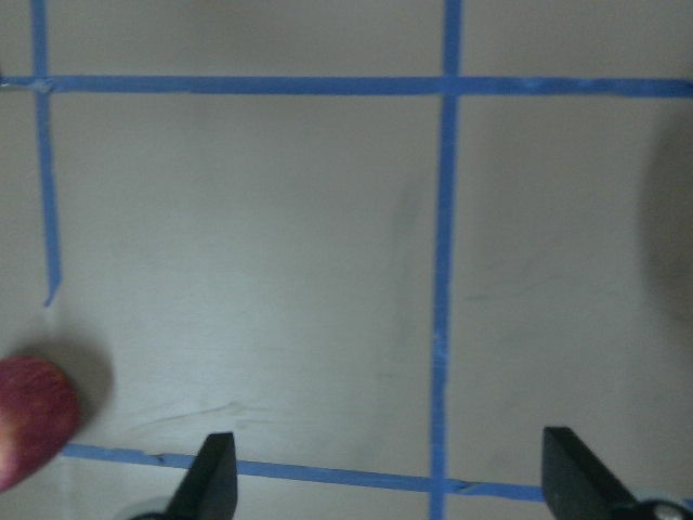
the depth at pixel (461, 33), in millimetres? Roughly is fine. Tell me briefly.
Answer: That's 268 mm.
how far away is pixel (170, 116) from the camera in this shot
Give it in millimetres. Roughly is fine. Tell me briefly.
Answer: The depth is 295 mm.
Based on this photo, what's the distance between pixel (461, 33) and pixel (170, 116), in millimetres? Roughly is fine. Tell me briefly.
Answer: 171 mm or so.
